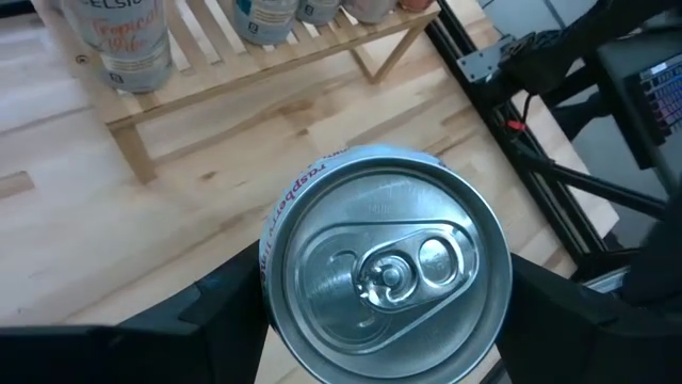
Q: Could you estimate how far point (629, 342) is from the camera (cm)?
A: 5 cm, roughly.
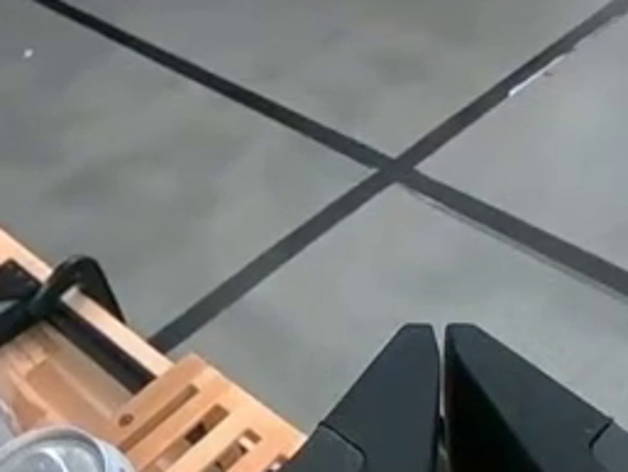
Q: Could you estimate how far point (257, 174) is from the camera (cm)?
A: 229 cm, roughly.
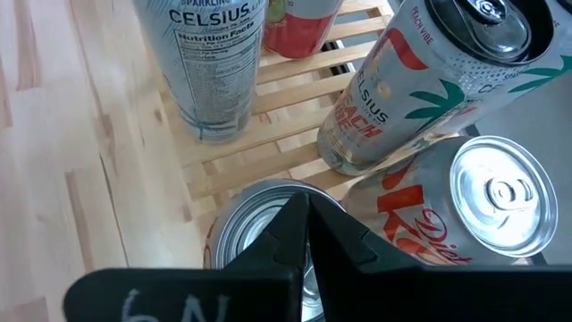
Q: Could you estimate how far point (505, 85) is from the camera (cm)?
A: 11 cm, roughly.
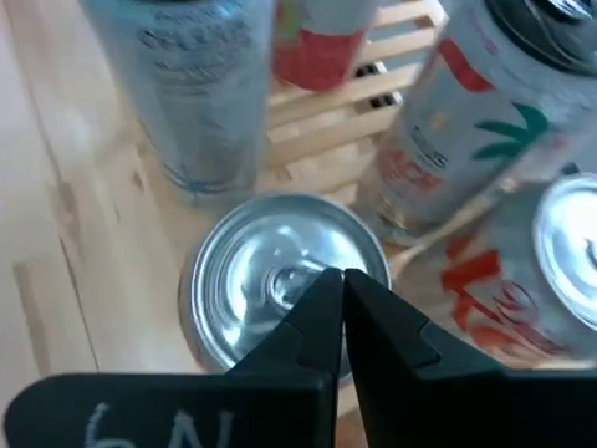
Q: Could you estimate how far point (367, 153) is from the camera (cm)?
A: 26 cm, roughly.
